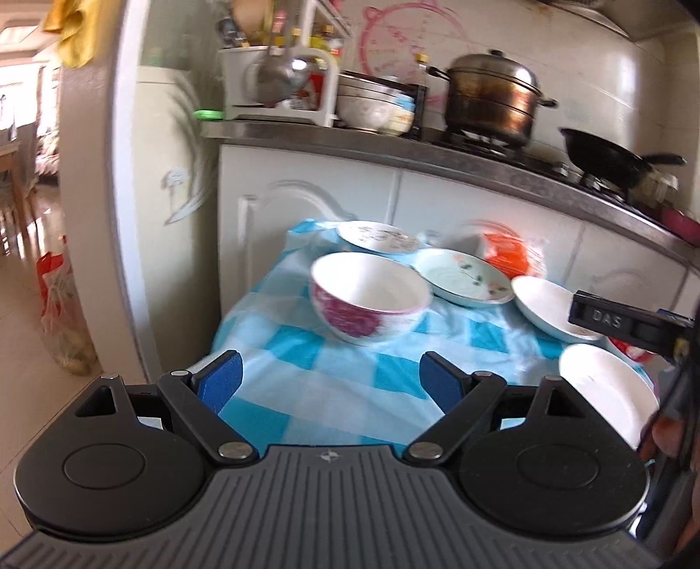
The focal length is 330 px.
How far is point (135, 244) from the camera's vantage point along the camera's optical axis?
2.058 ft

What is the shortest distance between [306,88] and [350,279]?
17.76 inches

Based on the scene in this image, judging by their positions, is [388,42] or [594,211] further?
[388,42]

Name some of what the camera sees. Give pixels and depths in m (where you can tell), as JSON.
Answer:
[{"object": "pale green flowered plate", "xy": [463, 278], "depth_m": 0.525}, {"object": "white plate", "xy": [548, 308], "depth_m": 0.462}, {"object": "blue cartoon bowl", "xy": [378, 236]}]

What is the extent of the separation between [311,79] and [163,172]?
38.5 centimetres

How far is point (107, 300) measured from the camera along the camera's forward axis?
2.238 feet

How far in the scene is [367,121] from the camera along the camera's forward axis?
0.619 meters

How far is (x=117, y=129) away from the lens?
0.469 meters

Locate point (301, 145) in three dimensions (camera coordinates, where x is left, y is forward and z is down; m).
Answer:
(0.070, 0.665, -0.283)

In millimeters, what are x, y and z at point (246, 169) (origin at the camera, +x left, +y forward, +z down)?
(213, 749, -263)

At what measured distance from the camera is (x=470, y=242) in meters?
0.601

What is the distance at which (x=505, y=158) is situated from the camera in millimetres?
653

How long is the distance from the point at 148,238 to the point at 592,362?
868 mm

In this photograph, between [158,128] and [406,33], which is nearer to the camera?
[158,128]

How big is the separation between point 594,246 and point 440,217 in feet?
1.084

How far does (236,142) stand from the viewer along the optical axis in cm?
73.3

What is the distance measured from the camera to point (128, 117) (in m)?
0.475

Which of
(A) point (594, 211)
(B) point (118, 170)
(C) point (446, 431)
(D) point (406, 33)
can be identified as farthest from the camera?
(D) point (406, 33)
